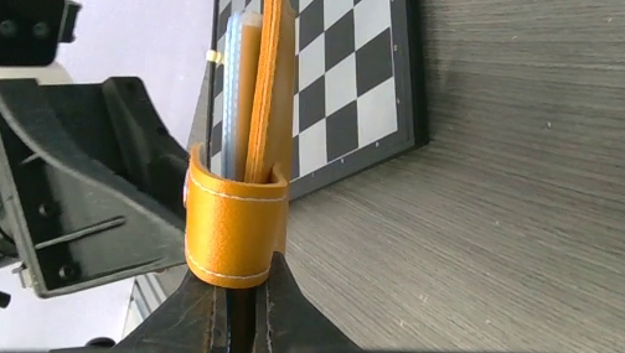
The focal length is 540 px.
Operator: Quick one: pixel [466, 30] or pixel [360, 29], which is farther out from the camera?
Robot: pixel [360, 29]
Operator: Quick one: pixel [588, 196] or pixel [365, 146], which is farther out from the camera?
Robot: pixel [365, 146]
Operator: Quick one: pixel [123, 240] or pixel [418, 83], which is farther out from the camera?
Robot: pixel [418, 83]
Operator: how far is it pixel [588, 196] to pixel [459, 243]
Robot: 7.2 cm
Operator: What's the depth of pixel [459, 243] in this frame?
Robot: 29.5 cm
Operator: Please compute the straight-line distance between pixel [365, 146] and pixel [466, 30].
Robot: 8.9 cm
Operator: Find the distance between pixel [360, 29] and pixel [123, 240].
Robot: 22.9 cm
